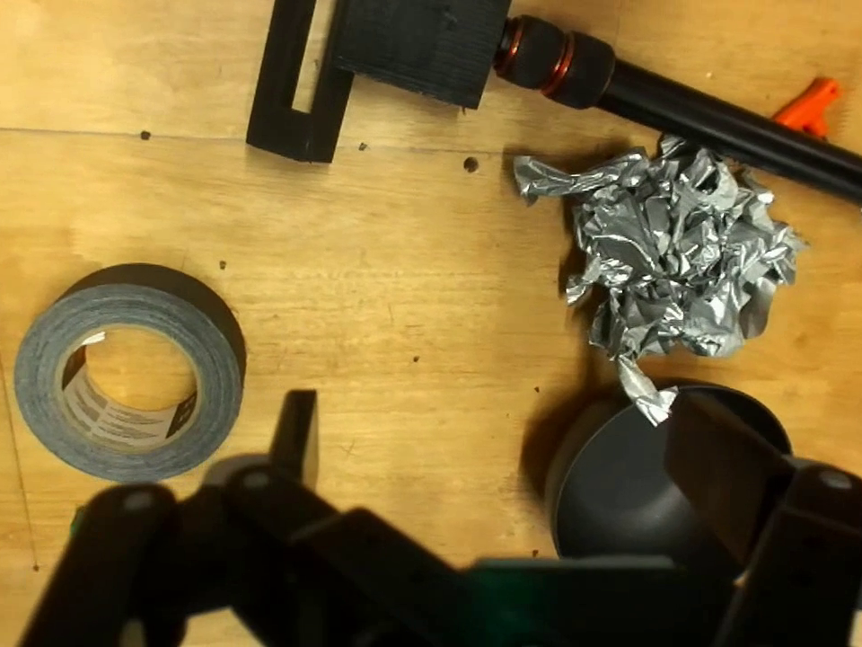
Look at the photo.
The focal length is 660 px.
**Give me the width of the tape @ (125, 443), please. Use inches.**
~5.3 in

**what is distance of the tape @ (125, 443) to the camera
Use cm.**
~40.1 cm

